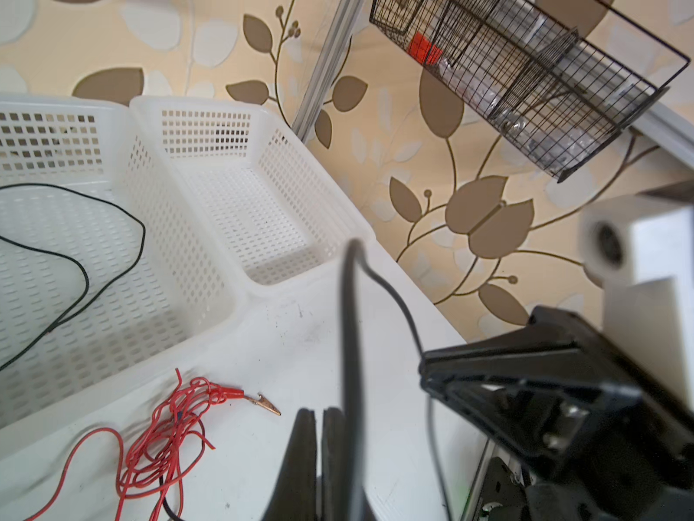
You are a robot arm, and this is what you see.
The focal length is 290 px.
Prompt: Given the surface at (160, 203) and the surface at (402, 92), return the one farther from the camera.
a) the surface at (402, 92)
b) the surface at (160, 203)
Response: a) the surface at (402, 92)

Prompt: Need depth of the surface at (182, 196) from the camera.
a) 33 centimeters
b) 15 centimeters
Response: a) 33 centimeters

Prompt: In this image, which is closer: the surface at (331, 209) or the surface at (384, 475)?
a) the surface at (331, 209)
b) the surface at (384, 475)
Response: b) the surface at (384, 475)

Prompt: depth check: the surface at (323, 108) vs the surface at (154, 89), which is farther
a) the surface at (323, 108)
b) the surface at (154, 89)
Response: a) the surface at (323, 108)

